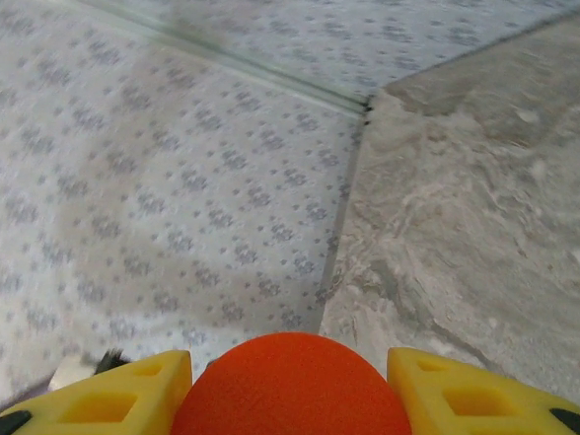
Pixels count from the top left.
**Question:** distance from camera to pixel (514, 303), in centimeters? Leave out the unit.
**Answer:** 40.4

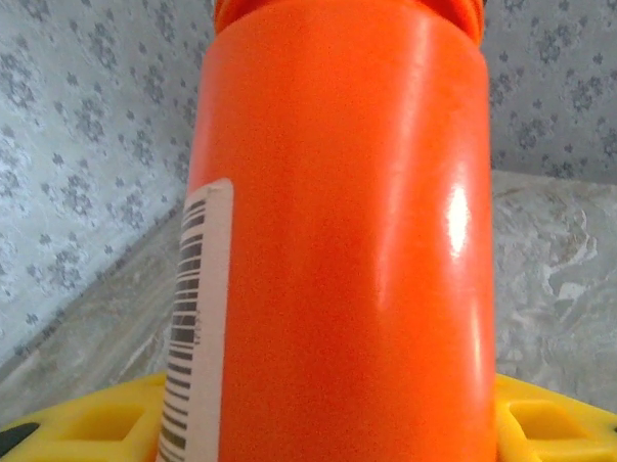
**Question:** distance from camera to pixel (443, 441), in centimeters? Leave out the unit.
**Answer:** 4.9

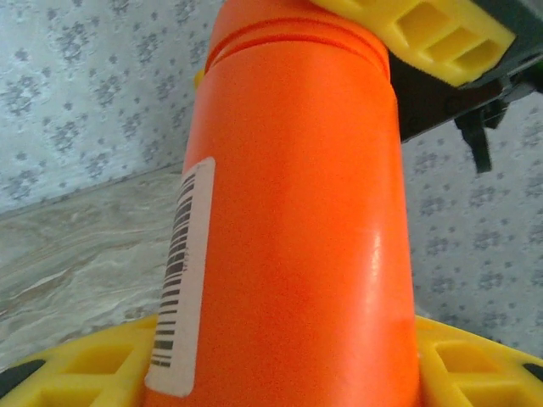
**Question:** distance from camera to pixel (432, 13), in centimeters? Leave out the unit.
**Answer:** 7.5

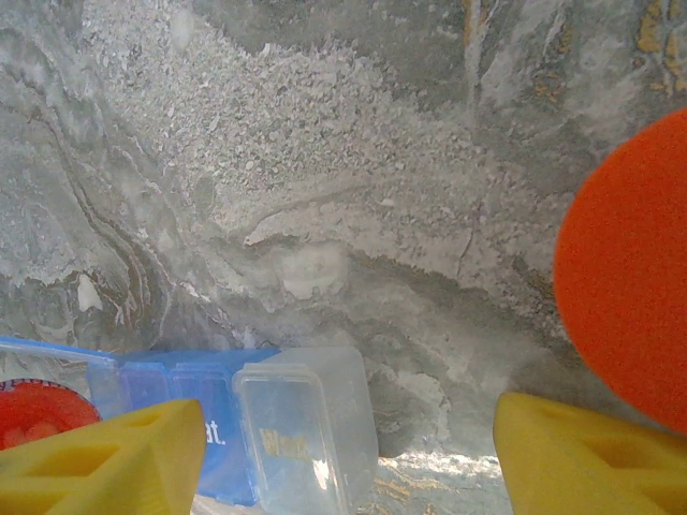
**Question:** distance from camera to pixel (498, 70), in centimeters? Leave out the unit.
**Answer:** 8.6

